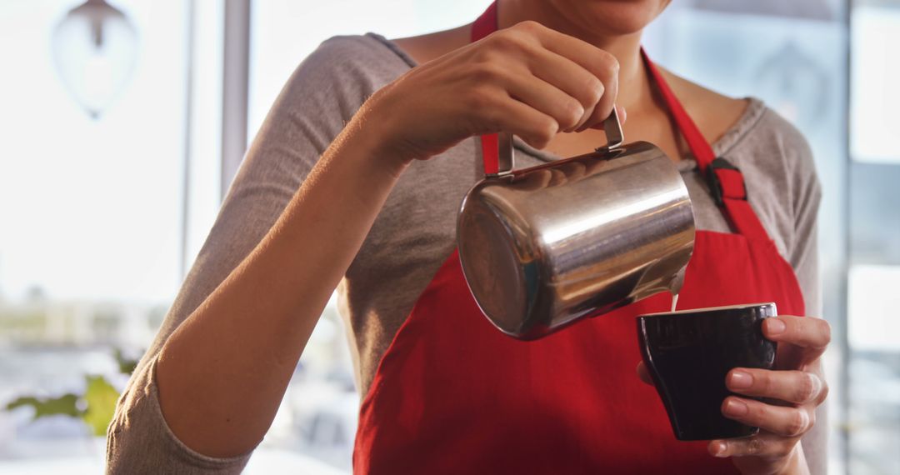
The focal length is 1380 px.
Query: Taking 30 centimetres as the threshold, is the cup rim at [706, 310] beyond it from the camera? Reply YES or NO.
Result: YES
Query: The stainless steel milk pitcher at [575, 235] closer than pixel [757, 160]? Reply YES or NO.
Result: YES
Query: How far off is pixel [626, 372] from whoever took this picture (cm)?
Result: 79.5 centimetres
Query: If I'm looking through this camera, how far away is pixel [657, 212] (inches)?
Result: 26.5 inches
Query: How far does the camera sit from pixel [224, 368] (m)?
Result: 0.691 metres
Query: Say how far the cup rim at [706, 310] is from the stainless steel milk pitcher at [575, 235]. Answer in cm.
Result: 9.0 centimetres
